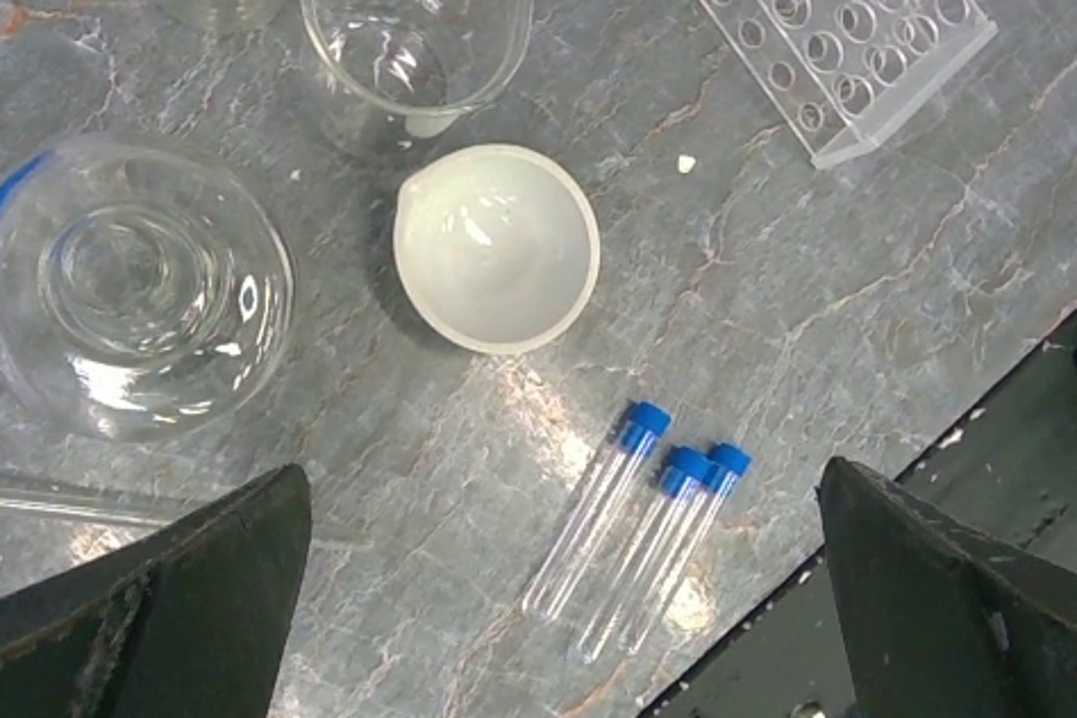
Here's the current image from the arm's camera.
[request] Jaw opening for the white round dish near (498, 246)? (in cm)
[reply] About 6.4 centimeters
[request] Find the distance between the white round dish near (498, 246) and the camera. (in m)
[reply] About 0.285 meters
